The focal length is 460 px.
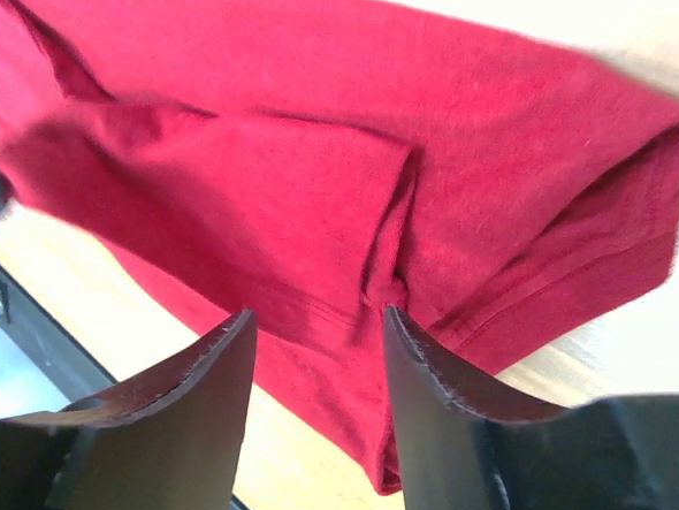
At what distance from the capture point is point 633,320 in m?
0.159

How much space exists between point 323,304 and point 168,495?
151 millimetres

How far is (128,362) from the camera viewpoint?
16.76 inches

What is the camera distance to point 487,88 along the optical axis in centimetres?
15.0

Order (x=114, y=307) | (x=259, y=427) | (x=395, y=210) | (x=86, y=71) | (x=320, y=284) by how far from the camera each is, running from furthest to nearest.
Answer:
1. (x=114, y=307)
2. (x=259, y=427)
3. (x=86, y=71)
4. (x=320, y=284)
5. (x=395, y=210)

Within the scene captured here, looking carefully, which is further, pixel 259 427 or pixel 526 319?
pixel 259 427

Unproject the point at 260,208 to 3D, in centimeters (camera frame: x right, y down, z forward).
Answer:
(-3.7, -2.2, 21.6)

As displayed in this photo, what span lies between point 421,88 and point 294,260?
0.098 metres

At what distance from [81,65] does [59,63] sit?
1.3 centimetres

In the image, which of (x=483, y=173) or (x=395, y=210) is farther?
(x=395, y=210)

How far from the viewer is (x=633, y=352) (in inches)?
6.41

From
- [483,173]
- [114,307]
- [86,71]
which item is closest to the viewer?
[483,173]

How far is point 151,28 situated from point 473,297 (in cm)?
20.5

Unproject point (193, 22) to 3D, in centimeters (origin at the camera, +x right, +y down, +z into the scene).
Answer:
(-6.8, -10.9, 21.3)

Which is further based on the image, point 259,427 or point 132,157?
point 259,427

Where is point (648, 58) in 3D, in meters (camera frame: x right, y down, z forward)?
(0.087, -0.055, 0.128)

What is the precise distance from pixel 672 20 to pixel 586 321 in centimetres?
9.5

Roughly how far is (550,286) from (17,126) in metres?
0.394

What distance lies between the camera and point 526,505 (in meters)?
0.047

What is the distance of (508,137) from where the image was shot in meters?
0.150

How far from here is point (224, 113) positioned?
22.1cm

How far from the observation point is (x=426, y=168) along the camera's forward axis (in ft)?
0.562

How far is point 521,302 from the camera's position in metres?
0.173
